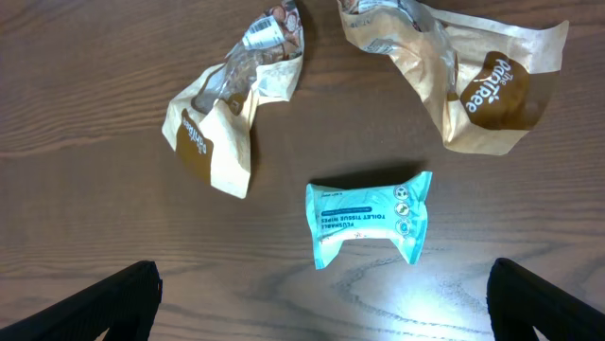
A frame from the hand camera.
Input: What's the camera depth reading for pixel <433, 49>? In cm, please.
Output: 24.8 cm.
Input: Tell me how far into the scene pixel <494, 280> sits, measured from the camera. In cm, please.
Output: 8.6 cm.
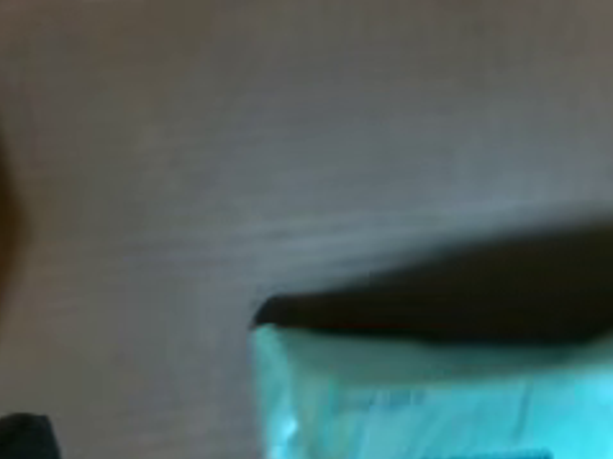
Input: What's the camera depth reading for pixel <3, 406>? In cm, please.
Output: 24.8 cm.
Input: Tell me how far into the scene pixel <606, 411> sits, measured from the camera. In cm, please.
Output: 18.9 cm.
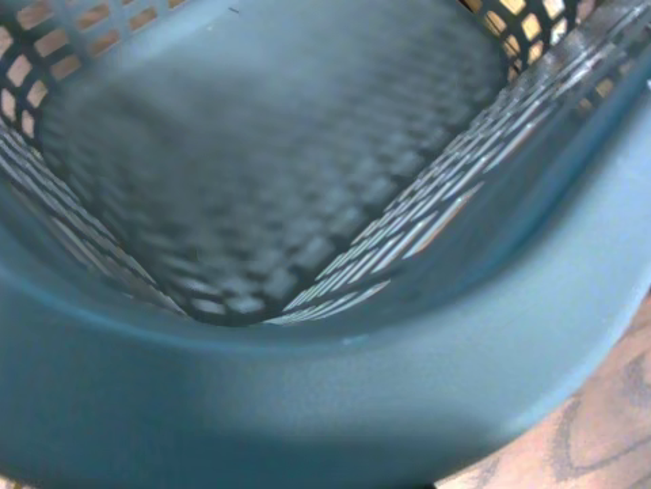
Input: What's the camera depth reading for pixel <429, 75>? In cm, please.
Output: 40.1 cm.
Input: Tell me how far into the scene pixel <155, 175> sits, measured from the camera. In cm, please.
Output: 31.5 cm.
